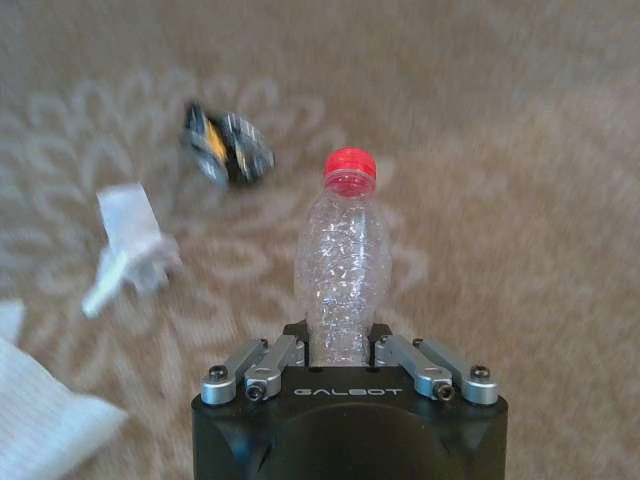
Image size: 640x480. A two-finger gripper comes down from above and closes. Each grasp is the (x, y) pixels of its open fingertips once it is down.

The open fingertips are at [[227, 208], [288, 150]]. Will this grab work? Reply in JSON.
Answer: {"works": false, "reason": "slips"}

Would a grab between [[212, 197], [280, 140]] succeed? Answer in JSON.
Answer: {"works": true}

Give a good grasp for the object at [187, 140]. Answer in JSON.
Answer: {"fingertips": [[177, 180], [260, 125]]}

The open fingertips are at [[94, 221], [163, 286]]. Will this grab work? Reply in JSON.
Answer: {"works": true}

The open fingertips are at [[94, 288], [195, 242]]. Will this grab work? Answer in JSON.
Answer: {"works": true}

